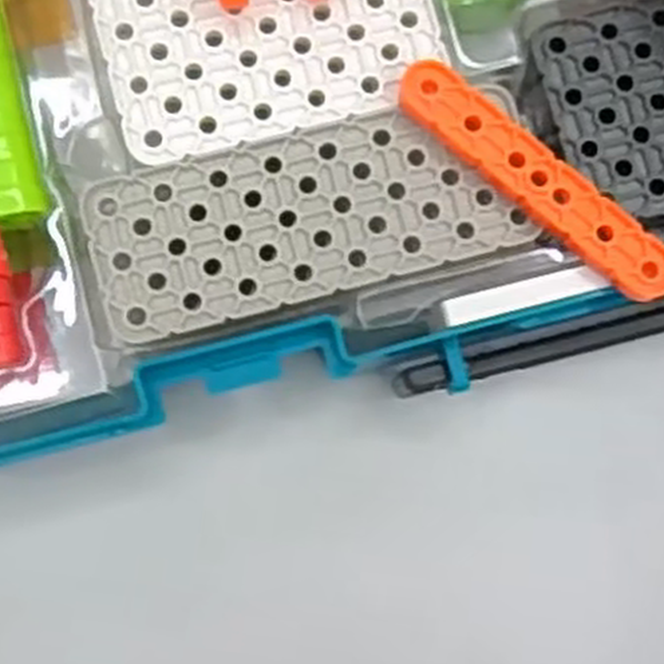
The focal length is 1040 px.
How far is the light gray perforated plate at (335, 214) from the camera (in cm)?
23.3
